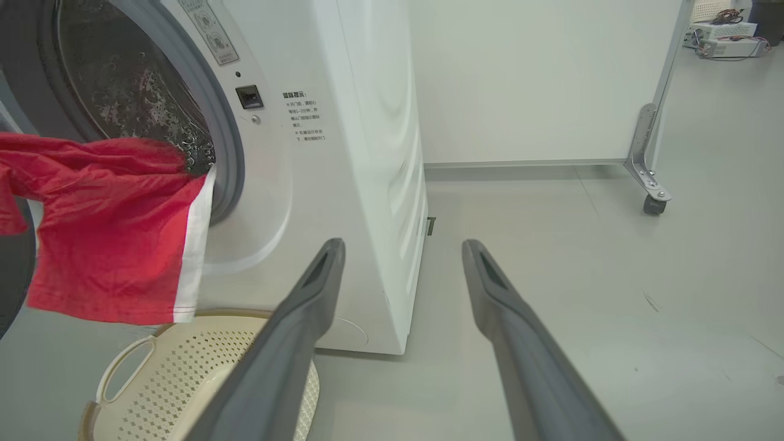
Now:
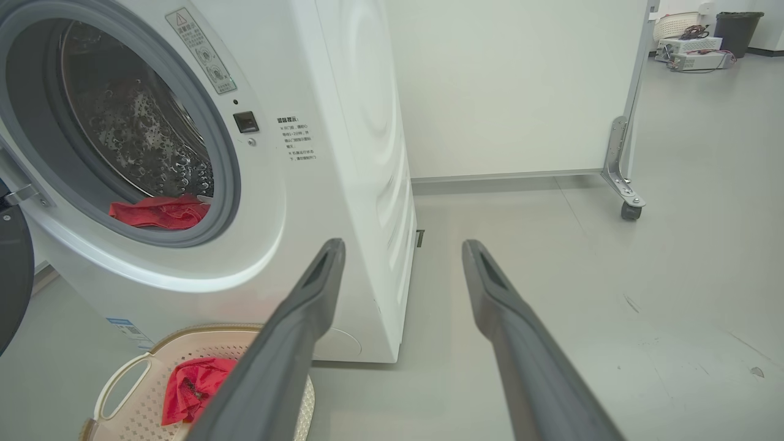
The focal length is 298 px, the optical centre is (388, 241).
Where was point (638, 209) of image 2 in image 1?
[662, 203]
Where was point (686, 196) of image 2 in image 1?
[713, 191]
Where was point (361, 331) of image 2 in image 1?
[368, 322]
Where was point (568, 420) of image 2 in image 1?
on the gripper
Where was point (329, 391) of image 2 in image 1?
[334, 380]
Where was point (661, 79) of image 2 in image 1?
[689, 66]
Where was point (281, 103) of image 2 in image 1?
[288, 77]
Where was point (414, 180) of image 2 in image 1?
[427, 165]
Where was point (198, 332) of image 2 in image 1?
[203, 316]
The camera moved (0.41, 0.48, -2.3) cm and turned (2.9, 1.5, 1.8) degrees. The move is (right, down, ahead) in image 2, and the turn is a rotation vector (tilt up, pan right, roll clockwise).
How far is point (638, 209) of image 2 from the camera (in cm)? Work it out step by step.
In image 1: (662, 203)
Lens distortion: too large to triangulate
Depth ≈ 73.3 cm
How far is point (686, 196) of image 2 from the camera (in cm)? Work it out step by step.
In image 1: (713, 191)
Lens distortion: too large to triangulate
Depth ≈ 79.8 cm
